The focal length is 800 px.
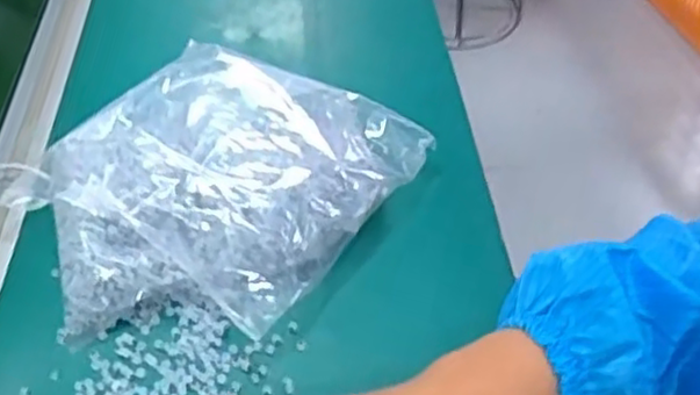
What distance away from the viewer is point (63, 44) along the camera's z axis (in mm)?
673

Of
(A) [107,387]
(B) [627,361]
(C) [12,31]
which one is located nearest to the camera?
(B) [627,361]

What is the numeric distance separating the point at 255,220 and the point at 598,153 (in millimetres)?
1350

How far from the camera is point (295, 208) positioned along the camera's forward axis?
0.471 meters

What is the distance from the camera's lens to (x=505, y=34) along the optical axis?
6.445ft

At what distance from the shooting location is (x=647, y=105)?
5.673 feet

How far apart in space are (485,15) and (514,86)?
358mm

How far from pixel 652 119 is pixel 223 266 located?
1.473 metres

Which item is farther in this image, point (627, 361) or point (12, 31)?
point (12, 31)

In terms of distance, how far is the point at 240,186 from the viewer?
0.473 m

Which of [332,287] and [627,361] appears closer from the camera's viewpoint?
[627,361]

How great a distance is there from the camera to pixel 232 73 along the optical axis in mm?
529

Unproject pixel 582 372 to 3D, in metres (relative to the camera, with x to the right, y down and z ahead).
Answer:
(0.097, 0.073, 0.328)

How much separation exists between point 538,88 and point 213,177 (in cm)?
138.4

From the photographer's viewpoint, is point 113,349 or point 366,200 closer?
point 113,349

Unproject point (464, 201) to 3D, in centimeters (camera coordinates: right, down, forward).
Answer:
(7.7, 0.3, 52.8)

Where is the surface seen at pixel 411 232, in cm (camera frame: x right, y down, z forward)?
(4.0, 2.3, 51.1)

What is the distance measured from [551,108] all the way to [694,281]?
1.424m

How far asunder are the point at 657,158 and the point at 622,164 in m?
0.083

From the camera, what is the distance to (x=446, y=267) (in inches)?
19.49

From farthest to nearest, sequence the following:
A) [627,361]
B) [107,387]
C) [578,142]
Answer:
[578,142] > [107,387] > [627,361]

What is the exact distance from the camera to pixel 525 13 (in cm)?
203.9

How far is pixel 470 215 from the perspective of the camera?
522 mm
